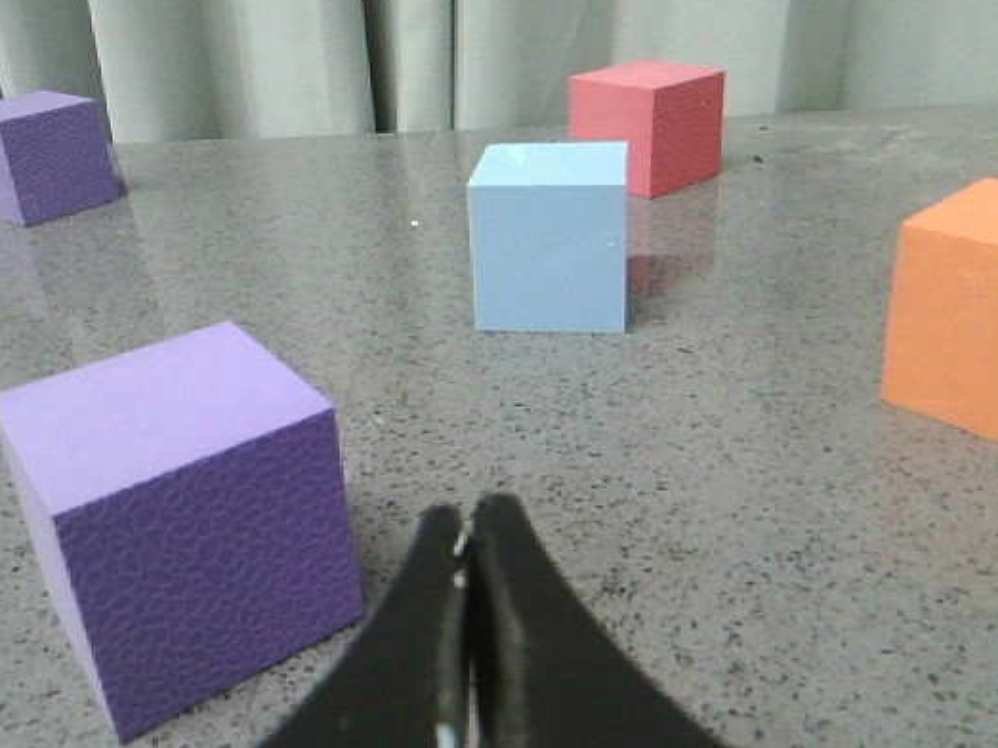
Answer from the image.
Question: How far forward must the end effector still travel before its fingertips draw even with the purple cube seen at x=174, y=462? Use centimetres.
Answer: 7.1 centimeters.

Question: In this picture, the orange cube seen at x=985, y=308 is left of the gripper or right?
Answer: Right.

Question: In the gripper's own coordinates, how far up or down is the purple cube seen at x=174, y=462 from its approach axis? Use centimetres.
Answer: 2.5 centimeters down.

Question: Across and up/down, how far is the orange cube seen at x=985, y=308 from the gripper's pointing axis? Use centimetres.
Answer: 14.7 centimeters right / 2.4 centimeters down.

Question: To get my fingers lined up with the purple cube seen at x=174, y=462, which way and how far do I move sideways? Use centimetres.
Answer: 6.2 centimeters left.

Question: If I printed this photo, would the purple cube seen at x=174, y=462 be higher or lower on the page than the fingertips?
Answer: Higher.

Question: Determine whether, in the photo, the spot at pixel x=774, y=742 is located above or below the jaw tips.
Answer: Below.

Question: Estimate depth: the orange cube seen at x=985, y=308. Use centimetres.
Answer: 27.5 centimeters.

